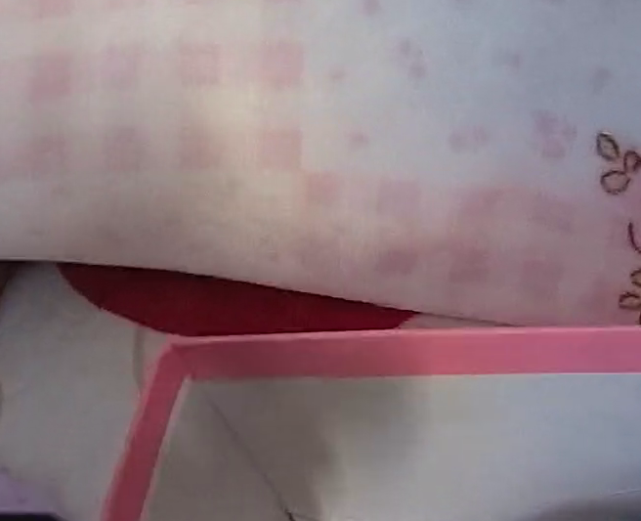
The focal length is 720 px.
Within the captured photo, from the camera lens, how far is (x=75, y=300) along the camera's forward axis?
1.042 ft

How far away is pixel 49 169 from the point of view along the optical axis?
23.8 centimetres

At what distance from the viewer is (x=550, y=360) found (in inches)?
5.65

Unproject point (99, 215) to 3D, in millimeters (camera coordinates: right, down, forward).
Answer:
(-77, -18, 248)

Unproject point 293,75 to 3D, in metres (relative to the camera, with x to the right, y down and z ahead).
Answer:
(-0.009, -0.059, 0.228)

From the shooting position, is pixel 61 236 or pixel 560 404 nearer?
pixel 560 404

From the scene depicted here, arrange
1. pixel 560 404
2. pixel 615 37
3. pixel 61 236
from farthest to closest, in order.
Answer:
pixel 61 236
pixel 615 37
pixel 560 404

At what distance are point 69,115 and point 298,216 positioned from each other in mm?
85

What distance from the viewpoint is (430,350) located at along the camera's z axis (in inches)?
5.86

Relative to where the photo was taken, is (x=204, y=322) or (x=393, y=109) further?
(x=204, y=322)

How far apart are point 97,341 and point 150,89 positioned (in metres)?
0.118

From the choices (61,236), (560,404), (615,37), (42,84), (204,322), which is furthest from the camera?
(204,322)

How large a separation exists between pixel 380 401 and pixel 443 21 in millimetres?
123

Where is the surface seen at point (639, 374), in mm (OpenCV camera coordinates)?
(67, 22, 141)

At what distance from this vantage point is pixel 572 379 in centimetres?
14.6

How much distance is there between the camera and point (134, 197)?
0.803ft

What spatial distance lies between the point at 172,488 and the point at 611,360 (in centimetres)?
10.2

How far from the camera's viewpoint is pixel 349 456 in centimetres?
18.9

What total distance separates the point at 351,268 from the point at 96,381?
0.115 metres

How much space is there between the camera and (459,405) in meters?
0.161

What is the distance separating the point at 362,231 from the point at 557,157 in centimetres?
6.9

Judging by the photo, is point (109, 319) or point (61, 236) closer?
point (61, 236)

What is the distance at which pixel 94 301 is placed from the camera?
0.312 m
